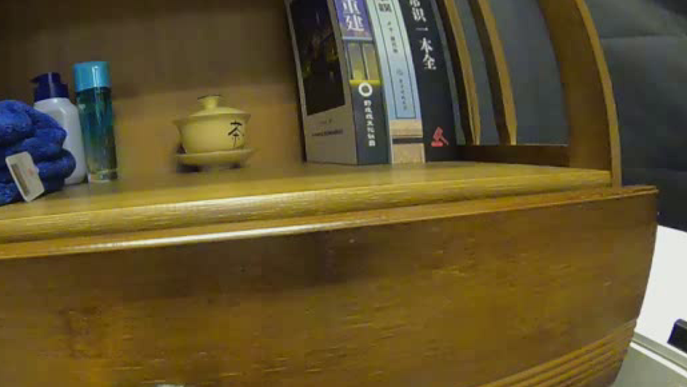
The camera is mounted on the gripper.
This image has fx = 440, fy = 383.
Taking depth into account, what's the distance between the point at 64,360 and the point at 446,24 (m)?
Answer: 0.434
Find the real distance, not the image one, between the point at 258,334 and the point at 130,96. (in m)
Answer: 0.449
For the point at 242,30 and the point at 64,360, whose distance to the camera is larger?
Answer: point at 242,30
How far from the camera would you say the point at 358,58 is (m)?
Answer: 0.386
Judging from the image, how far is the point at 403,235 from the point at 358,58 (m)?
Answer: 0.256
